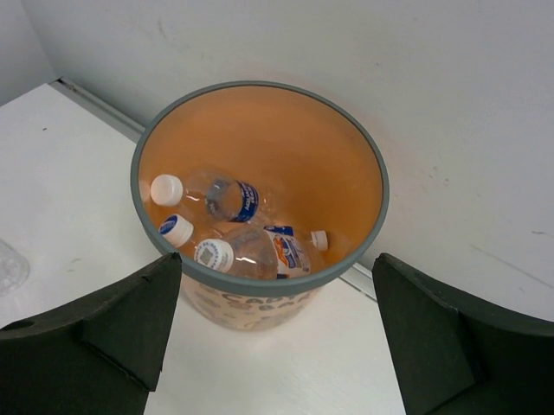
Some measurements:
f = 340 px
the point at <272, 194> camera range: 0.504 metres
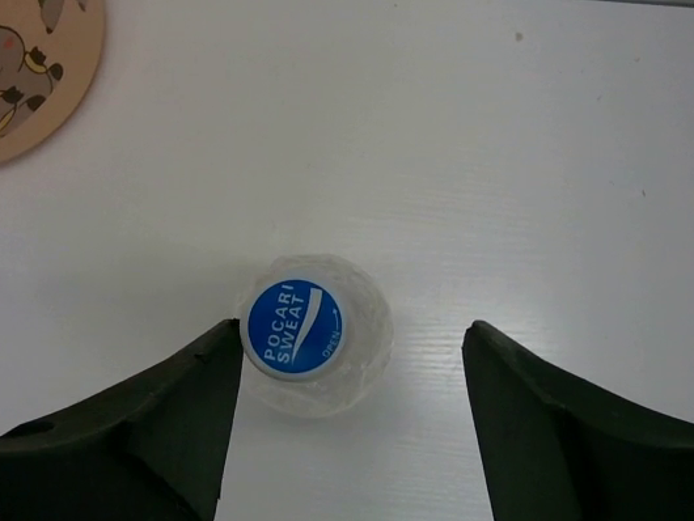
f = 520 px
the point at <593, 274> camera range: 0.339 metres
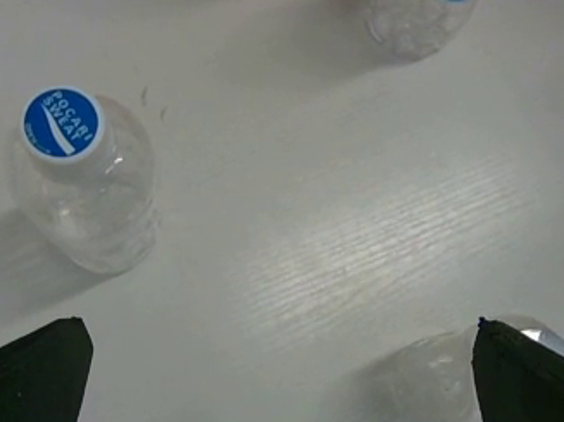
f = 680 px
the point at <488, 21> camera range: 0.517 metres
